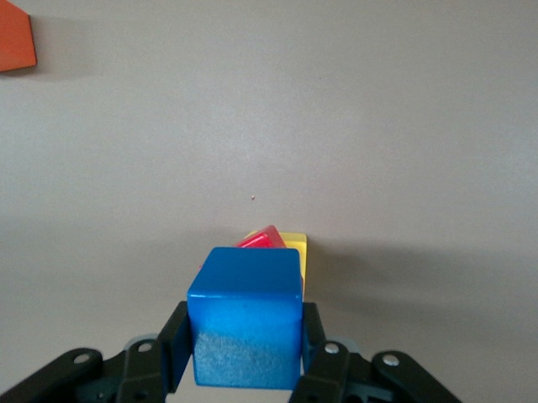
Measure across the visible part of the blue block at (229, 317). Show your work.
True size: about 4.8 cm
Edge pixels: (189, 317), (301, 319)
Size in pixels = sqrt((301 - 189)^2 + (319 - 317)^2) = 112 px
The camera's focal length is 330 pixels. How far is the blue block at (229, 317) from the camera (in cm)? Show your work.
Depth = focal length * true size / size in pixels = 330 * 4.8 / 112 = 14.1 cm
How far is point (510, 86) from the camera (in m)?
0.271
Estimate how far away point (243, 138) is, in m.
0.296
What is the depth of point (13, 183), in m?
0.322
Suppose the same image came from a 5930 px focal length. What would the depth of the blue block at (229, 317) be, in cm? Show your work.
Depth = focal length * true size / size in pixels = 5930 * 4.8 / 112 = 254.1 cm
